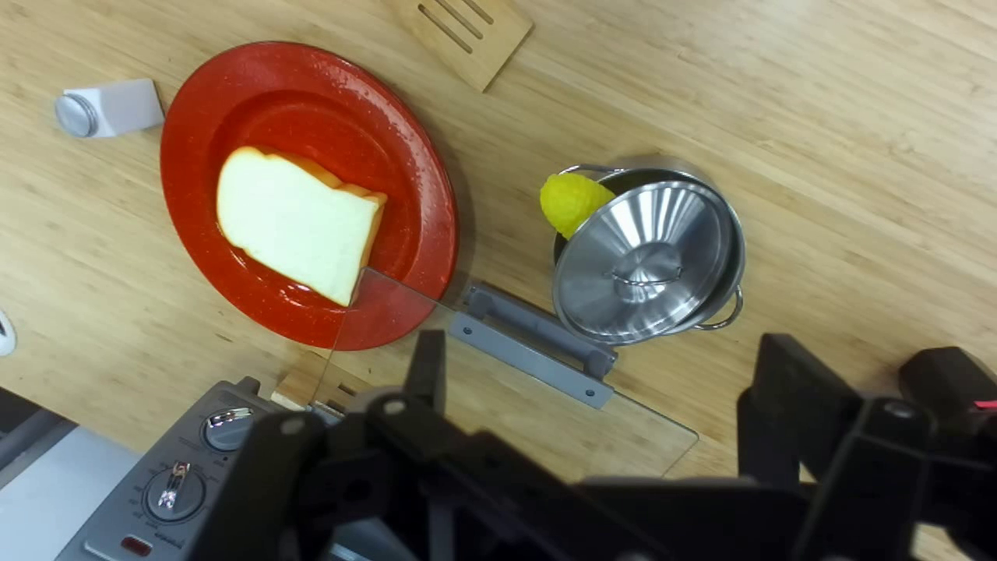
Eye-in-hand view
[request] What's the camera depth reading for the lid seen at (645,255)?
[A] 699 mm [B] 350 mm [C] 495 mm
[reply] B
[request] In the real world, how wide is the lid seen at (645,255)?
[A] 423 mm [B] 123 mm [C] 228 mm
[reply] B
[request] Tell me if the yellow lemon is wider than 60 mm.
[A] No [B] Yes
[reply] A
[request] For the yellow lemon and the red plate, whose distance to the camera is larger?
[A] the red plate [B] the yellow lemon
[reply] A
